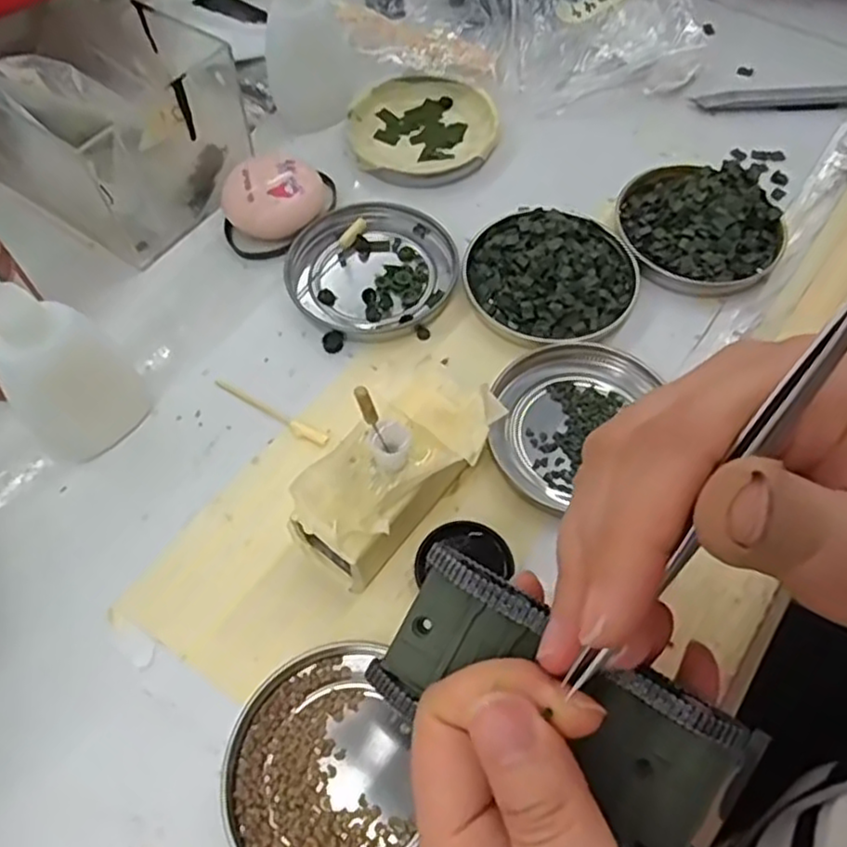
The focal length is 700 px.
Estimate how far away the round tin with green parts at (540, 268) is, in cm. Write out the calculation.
Opposite edges: (462, 274), (639, 274)
True span ≈ 8.2 cm
Span in the image = 639 - 462 = 177 px
Depth = focal length × true span / span in the image = 700 × 8.2 / 177 = 32.4 cm
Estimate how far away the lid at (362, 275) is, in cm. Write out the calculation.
Opposite edges: (282, 272), (460, 271)
True span ≈ 8.4 cm
Span in the image = √((460 - 282)² + (272 - 271)²) = 178 px
Depth = focal length × true span / span in the image = 700 × 8.4 / 178 = 33.0 cm
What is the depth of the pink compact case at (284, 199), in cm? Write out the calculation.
Opposite edges: (221, 201), (336, 201)
True span ≈ 5.6 cm
Span in the image = 336 - 221 = 115 px
Depth = focal length × true span / span in the image = 700 × 5.6 / 115 = 34.1 cm
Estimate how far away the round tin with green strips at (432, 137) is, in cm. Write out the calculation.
Opposite edges: (347, 130), (499, 130)
True span ≈ 8.2 cm
Span in the image = 499 - 347 = 152 px
Depth = focal length × true span / span in the image = 700 × 8.2 / 152 = 37.8 cm
